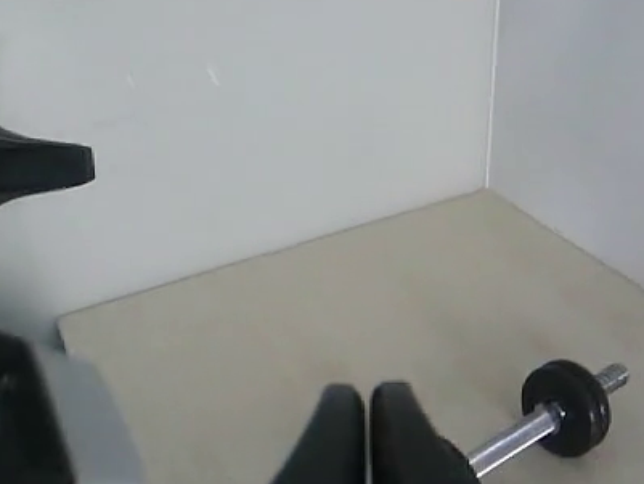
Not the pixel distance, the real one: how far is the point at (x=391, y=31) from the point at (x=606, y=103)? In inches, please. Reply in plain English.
About 12.0 inches, straight-line.
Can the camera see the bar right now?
Yes.
